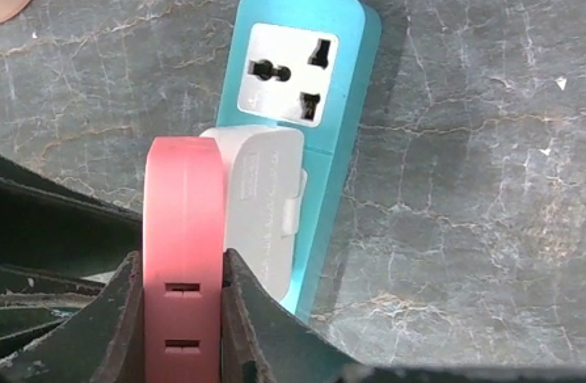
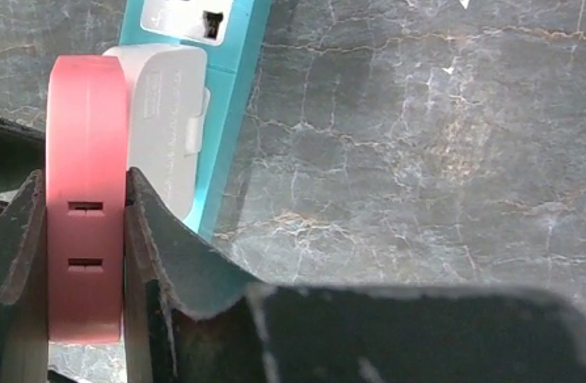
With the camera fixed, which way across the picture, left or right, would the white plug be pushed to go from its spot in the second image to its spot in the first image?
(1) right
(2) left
1
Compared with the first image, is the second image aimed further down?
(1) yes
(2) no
1
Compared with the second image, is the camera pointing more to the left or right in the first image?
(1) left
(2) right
1
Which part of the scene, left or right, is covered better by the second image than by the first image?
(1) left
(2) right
2
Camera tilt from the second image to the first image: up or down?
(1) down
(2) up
2
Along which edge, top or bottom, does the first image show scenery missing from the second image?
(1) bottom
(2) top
2
